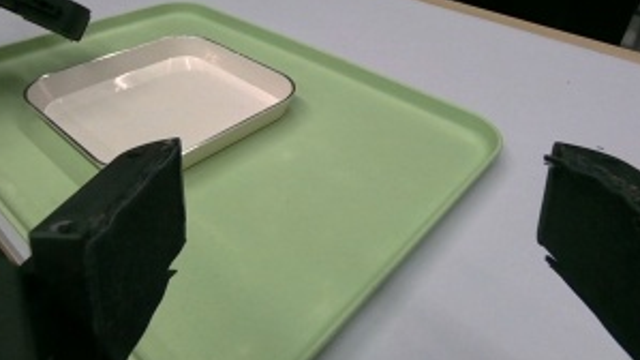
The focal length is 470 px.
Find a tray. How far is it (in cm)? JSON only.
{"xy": [176, 86], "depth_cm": 37.3}
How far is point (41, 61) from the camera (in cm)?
40.1
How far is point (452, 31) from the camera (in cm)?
51.0
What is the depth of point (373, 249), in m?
0.242
